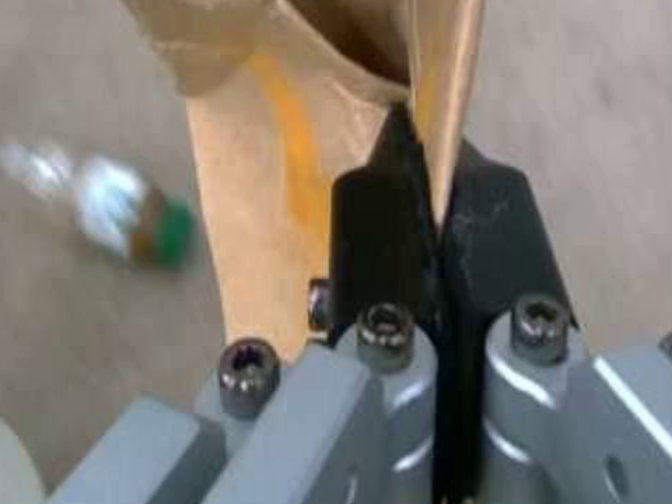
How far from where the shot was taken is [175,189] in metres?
0.629

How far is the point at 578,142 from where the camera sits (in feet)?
2.078

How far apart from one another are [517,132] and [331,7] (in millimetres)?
519

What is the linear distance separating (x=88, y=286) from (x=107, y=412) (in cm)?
9.0

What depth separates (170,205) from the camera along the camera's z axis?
0.602m

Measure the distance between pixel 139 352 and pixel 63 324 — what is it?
70mm

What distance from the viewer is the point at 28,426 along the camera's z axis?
555 millimetres

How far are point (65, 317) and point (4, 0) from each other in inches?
12.36

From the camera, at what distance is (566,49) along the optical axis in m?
0.677

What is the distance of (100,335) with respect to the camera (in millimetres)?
581

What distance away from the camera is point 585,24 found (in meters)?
0.689

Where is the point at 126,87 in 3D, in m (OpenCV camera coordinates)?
(-0.209, -0.124, 0.679)

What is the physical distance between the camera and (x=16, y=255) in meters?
0.614

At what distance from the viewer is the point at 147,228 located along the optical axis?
1.868 feet

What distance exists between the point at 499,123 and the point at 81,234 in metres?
0.393

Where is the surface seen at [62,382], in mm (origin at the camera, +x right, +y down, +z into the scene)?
(-220, 78, 567)

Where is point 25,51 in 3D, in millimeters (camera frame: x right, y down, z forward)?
(-322, -157, 704)

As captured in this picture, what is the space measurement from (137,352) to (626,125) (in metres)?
0.471
